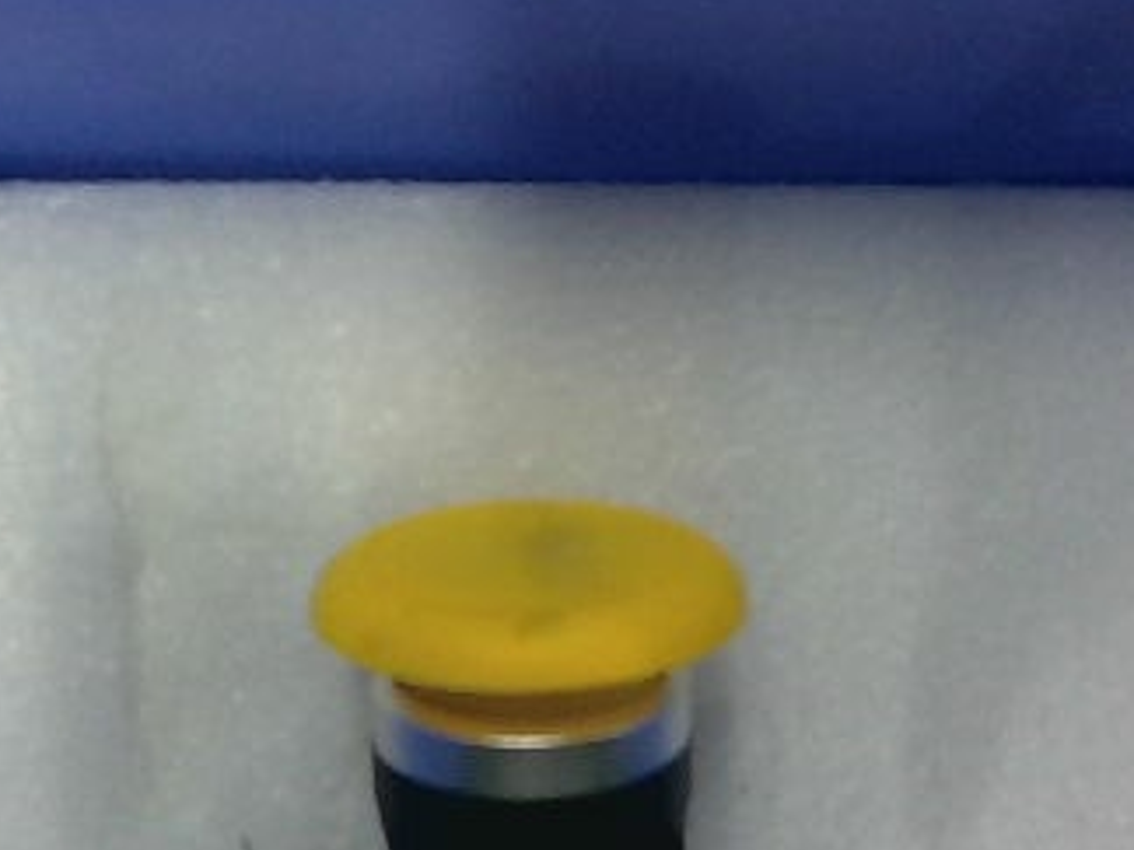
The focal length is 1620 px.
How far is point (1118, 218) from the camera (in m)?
0.163
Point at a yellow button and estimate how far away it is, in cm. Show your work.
Position in the image: (498, 596)
Edge pixels: (316, 596), (743, 596)
Span in the image = 743 − 316 = 427 px
Real span ≈ 3.8 cm
Depth = focal length × real span ÷ span in the image = 1620 × 3.8 ÷ 427 = 14.4 cm
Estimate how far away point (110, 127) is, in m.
0.151
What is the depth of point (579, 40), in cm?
13.6
